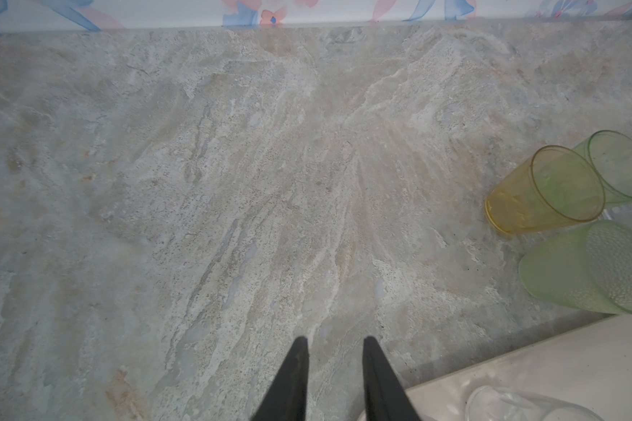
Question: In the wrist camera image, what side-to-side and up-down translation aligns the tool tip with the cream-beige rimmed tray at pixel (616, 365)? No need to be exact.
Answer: Right by 29 cm; down by 16 cm

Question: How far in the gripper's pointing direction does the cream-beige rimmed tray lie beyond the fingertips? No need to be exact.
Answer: 9 cm

